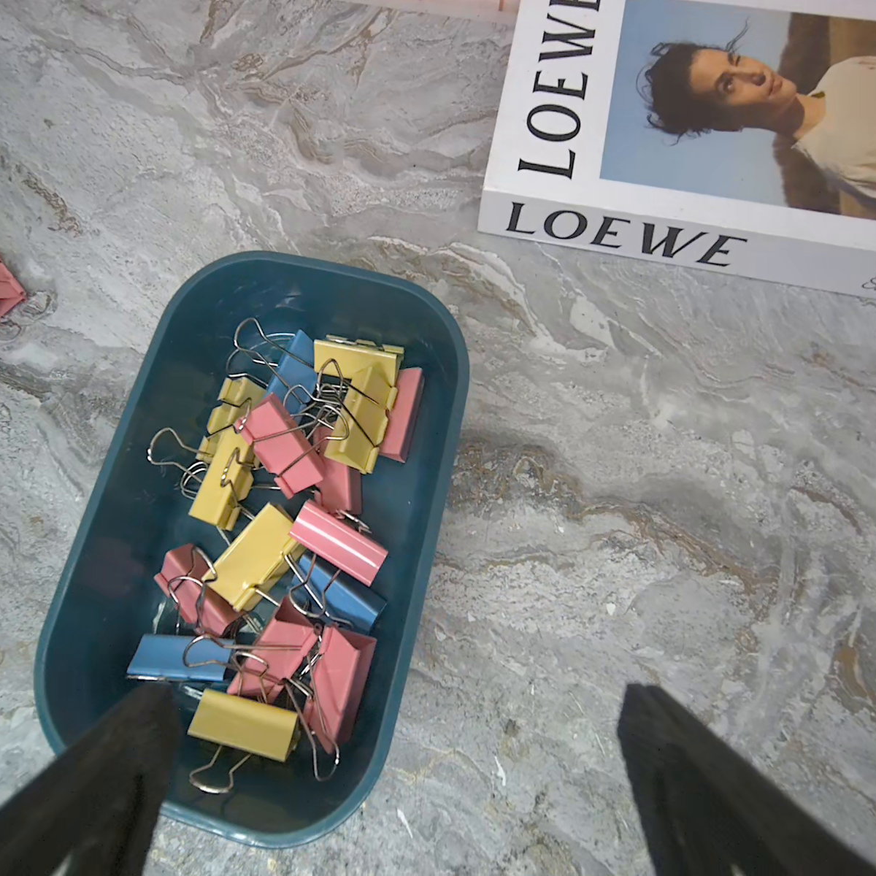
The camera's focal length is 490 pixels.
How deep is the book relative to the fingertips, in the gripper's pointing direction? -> 26.8 centimetres
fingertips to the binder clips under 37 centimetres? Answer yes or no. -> yes
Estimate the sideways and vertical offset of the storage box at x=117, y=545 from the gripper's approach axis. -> left: 14.8 centimetres, down: 7.4 centimetres
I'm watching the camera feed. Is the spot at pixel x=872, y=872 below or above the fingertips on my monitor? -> below
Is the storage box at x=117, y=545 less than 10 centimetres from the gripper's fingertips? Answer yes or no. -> no
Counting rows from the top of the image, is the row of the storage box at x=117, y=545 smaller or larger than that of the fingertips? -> smaller
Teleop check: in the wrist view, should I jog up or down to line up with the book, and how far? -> up: 9.6 centimetres
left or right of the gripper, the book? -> right
